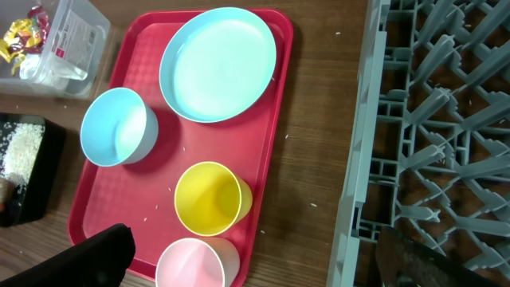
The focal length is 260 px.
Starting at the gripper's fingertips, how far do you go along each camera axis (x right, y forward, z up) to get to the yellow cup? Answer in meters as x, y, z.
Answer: (-0.050, 0.239, -0.031)
